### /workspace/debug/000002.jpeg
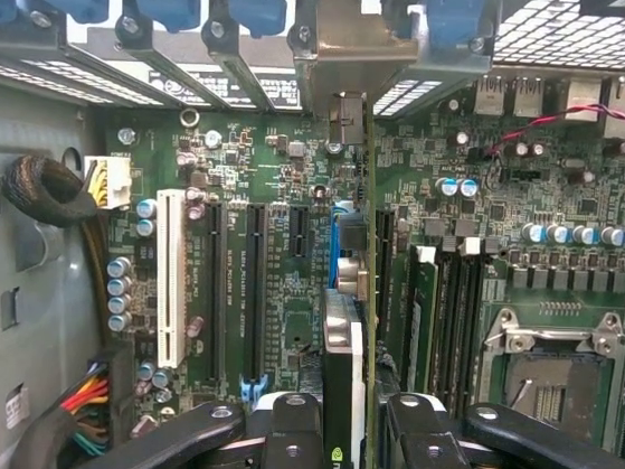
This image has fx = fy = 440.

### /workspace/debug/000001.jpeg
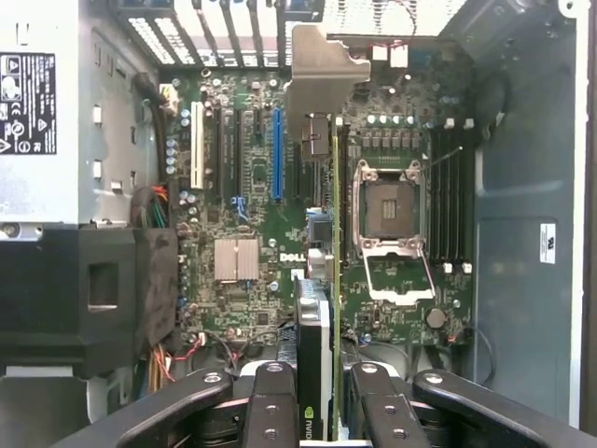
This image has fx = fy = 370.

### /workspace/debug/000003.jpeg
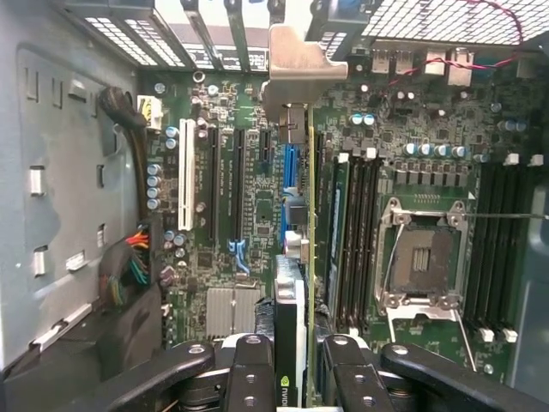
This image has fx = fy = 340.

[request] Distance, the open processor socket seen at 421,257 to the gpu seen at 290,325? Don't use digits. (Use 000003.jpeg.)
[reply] Two hundred seven millimetres
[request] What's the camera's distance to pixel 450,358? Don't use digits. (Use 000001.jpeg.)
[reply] Four hundred two millimetres
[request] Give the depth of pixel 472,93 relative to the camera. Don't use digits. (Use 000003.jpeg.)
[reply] Two hundred seventy millimetres
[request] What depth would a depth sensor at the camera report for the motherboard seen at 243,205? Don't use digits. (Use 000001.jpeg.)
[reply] Three hundred eighty millimetres
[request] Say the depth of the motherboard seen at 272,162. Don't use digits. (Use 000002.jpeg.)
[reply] Two hundred fifteen millimetres
